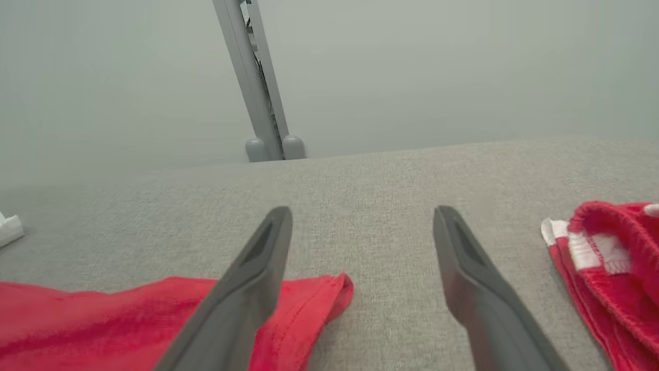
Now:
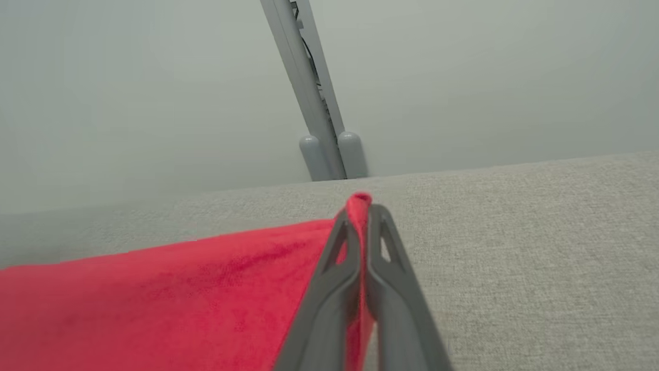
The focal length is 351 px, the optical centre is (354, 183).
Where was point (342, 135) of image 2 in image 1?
[286, 138]
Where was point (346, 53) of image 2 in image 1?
[293, 66]
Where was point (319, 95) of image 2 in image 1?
[267, 103]
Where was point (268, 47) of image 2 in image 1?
[221, 56]
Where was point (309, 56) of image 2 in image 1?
[259, 66]
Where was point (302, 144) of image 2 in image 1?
[248, 145]
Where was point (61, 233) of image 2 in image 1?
[13, 201]
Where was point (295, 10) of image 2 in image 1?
[249, 27]
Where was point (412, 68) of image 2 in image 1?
[350, 83]
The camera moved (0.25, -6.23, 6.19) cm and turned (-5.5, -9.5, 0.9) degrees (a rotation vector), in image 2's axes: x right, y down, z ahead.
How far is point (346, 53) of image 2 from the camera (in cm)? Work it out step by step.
Same point in image 1: (293, 66)
Lens distortion: small
Corrected for the turn = (293, 66) rotated by (5.5, 9.5, -0.9) degrees = (349, 30)
Disparity in y = 30 - 53 = -23 px
Pixels from centre = 30 - 183 = -153 px
Depth = (focal length * move down - pixels from centre * move ahead) / disparity = (351 * (-6.23) - (-153) * 6.19) / (-23) = (-2186.73 - (-947.07)) / (-23) = -1239.66 / (-23) = 53.9 cm
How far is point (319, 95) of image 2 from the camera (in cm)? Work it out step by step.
Same point in image 1: (267, 103)
Lens distortion: small
Corrected for the turn = (267, 103) rotated by (5.5, 9.5, -0.9) degrees = (324, 70)
Disparity in y = 70 - 95 = -25 px
Pixels from centre = 70 - 183 = -113 px
Depth = (focal length * move down - pixels from centre * move ahead) / disparity = (351 * (-6.23) - (-113) * 6.19) / (-25) = (-2186.73 - (-699.47)) / (-25) = -1487.26 / (-25) = 59.5 cm
